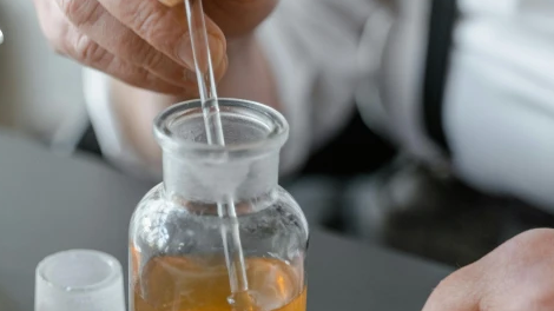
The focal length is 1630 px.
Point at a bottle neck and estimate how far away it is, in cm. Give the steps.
Position in the image: (221, 177)
Endpoints: (164, 178), (277, 176)
Size in pixels = sqrt((277 - 164)^2 + (178 - 176)^2) = 113 px
Physical size ≈ 3.9 cm
Depth = focal length * physical size / size in pixels = 1630 * 3.9 / 113 = 56.3 cm
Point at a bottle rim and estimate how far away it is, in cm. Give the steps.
Position in the image: (229, 118)
Endpoints: (153, 130), (289, 128)
Size in pixels = sqrt((289 - 153)^2 + (130 - 128)^2) = 136 px
Physical size ≈ 4.7 cm
Depth = focal length * physical size / size in pixels = 1630 * 4.7 / 136 = 56.3 cm
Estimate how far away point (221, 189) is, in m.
0.56
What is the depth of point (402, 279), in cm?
68.3
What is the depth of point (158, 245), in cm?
57.8
